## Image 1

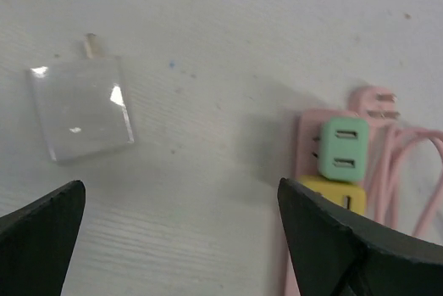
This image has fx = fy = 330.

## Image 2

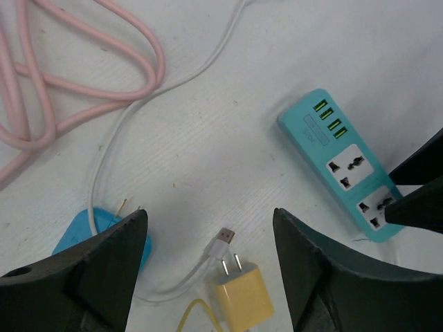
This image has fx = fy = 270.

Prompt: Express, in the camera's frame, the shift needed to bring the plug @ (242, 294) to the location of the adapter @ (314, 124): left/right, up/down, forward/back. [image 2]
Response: 7.0 cm right; 14.4 cm up; 3.6 cm forward.

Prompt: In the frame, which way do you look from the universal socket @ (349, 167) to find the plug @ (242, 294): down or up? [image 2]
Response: Down.

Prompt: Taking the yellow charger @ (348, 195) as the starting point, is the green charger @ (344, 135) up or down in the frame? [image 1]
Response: Up.

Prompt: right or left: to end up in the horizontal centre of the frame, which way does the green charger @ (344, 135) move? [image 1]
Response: Left.

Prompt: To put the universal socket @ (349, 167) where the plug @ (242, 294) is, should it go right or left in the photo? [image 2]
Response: Left.

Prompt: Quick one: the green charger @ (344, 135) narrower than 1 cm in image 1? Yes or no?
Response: No.

